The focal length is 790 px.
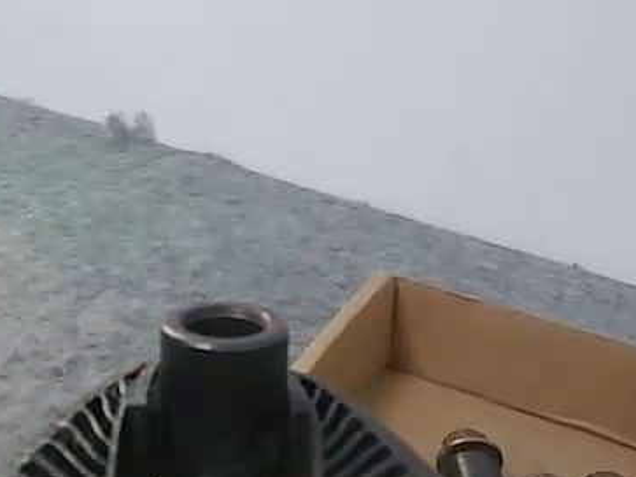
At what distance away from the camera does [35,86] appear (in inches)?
23.15

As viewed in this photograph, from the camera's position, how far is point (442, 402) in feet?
0.99

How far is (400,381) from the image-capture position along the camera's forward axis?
31.0cm

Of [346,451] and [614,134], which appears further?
[614,134]

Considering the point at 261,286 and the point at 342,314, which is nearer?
the point at 342,314

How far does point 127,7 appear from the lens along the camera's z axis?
1.729 feet

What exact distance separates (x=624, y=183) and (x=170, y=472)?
0.36 meters

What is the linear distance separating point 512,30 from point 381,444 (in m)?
0.36

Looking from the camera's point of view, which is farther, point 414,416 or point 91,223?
point 91,223

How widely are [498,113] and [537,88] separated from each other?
0.080ft

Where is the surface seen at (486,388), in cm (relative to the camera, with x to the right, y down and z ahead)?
(6.4, 5.7, 30.6)

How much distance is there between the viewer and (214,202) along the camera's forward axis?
0.46m

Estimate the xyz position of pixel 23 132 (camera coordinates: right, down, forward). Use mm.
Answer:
(-202, -73, 531)

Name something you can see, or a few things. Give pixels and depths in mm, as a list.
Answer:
- sleeve (221,453): 112 mm

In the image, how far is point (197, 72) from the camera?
51.8 centimetres

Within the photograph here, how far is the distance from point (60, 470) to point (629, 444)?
0.797 feet

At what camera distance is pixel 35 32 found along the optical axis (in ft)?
1.87

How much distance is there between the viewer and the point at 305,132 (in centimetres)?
49.6
